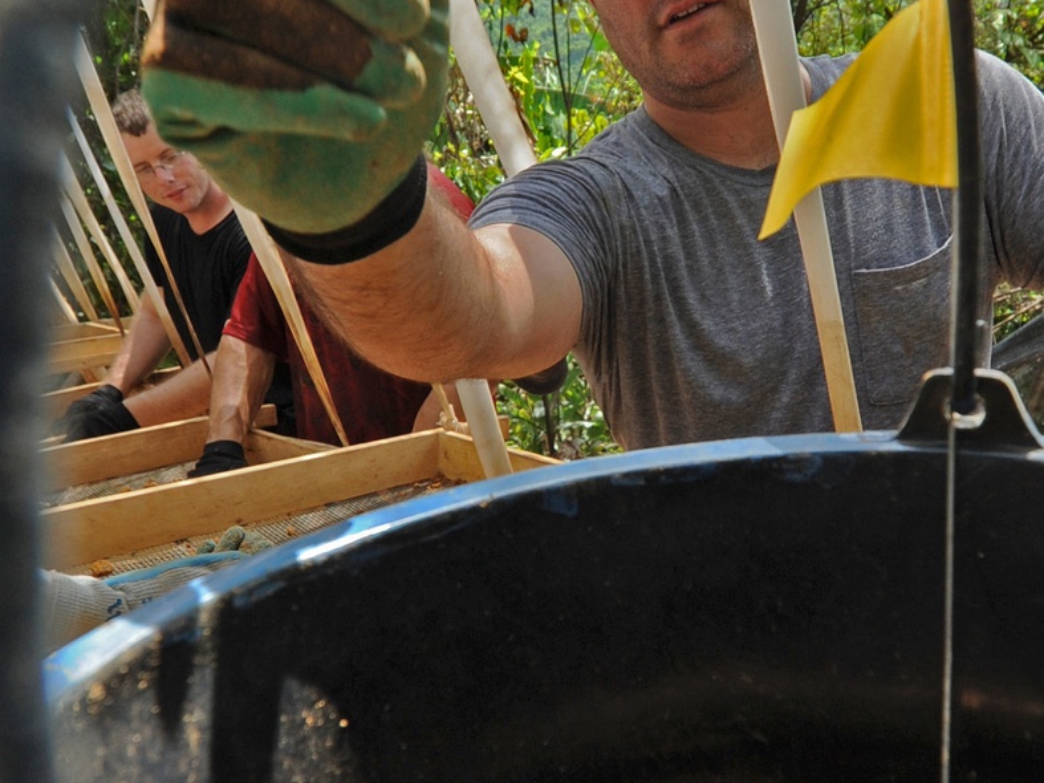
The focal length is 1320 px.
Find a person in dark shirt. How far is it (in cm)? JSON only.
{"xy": [198, 282], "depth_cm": 227.5}
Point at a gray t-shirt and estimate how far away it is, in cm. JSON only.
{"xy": [751, 292], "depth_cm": 119.7}
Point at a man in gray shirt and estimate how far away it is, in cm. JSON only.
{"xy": [644, 178], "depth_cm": 123.7}
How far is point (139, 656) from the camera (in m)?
0.567
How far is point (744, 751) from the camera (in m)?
0.673
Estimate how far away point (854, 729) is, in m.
0.665
